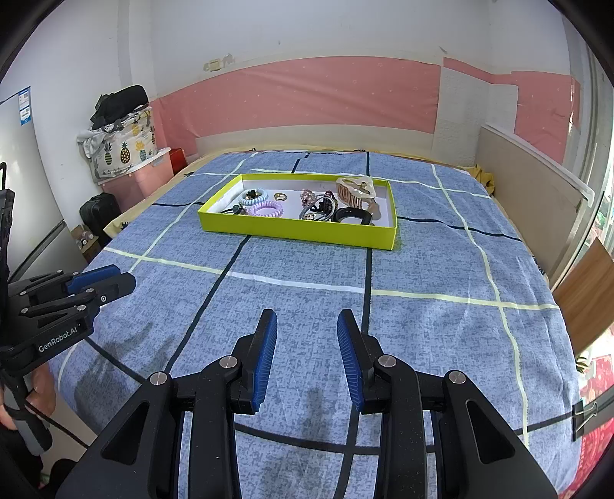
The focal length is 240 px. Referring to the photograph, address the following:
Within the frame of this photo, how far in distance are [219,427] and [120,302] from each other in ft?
0.927

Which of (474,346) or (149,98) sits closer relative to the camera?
(474,346)

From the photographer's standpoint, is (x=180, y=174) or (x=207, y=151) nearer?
(x=180, y=174)

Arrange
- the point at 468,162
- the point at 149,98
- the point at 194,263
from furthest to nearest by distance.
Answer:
the point at 149,98
the point at 468,162
the point at 194,263

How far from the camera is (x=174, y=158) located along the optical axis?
1.447 meters

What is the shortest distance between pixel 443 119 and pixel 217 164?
1302 mm

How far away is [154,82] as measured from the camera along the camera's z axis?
4.125 feet

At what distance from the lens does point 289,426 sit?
0.139 m

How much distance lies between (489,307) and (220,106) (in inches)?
72.26

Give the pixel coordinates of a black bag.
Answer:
(100, 209)

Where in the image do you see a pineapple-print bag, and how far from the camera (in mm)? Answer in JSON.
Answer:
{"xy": [122, 150], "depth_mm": 982}

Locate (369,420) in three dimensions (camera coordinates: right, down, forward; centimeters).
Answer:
(4.7, 12.0, 14.0)

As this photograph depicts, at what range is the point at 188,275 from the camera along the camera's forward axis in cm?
26.6

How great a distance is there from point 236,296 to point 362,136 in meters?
1.408

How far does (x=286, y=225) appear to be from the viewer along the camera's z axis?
0.969 ft

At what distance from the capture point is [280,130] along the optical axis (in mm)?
1418

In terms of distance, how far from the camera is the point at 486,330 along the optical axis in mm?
183

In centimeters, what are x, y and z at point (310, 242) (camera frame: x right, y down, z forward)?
(0.6, -2.0, 30.5)

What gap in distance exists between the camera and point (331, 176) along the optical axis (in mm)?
393
